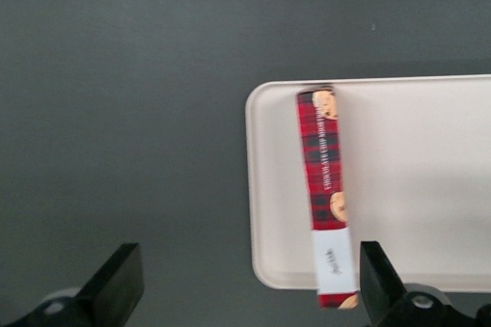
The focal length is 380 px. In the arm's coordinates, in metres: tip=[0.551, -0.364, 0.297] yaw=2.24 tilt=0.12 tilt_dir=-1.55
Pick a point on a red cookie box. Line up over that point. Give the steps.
Red cookie box: at (326, 194)
Going straight down, the gripper lands at: (287, 144)
Error right in the image ≈ 0.043 m
Error up in the image ≈ -0.039 m
Image right, in the arm's axes = (cos(yaw), sin(yaw)) = (cos(2.24), sin(2.24)) = (-0.620, 0.784)
Image up, in the arm's axes = (-sin(yaw), cos(yaw)) = (-0.784, -0.620)
Move = error right * image right + error up * image up = 0.043 * (-0.620, 0.784) + (-0.039) * (-0.784, -0.620) = (0.004, 0.058) m
New position = tip + move = (0.551, -0.364) + (0.004, 0.058) = (0.555, -0.306) m
Distance to move = sqrt(0.004^2 + 0.058^2) = 0.058 m
Lined up before moving (within 0.02 m)? 0.058 >= 0.02, so no
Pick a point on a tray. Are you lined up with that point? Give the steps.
Tray: at (457, 177)
Going straight down, the gripper lands at: (287, 144)
Error right in the image ≈ 0.197 m
Error up in the image ≈ -0.037 m
Image right, in the arm's axes = (cos(yaw), sin(yaw)) = (cos(2.24), sin(2.24)) = (-0.620, 0.784)
Image up, in the arm's axes = (-sin(yaw), cos(yaw)) = (-0.784, -0.620)
Move = error right * image right + error up * image up = 0.197 * (-0.620, 0.784) + (-0.037) * (-0.784, -0.620) = (-0.093, 0.177) m
New position = tip + move = (0.551, -0.364) + (-0.093, 0.177) = (0.458, -0.187) m
Distance to move = sqrt((-0.093)^2 + 0.177^2) = 0.200 m
Lined up (within 0.02 m)? 0.200 >= 0.02, so no
